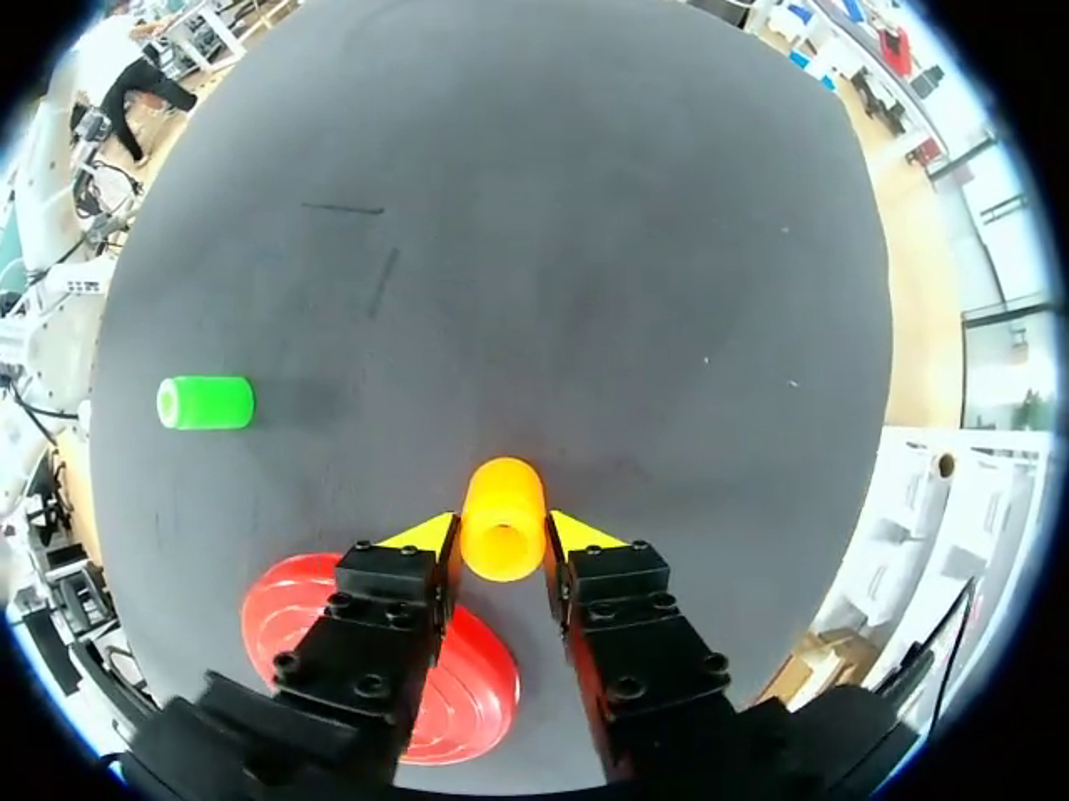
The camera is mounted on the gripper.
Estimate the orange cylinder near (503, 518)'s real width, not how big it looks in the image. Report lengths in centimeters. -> ~2.8 centimeters.
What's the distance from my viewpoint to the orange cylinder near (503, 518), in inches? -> ~4.4 inches.
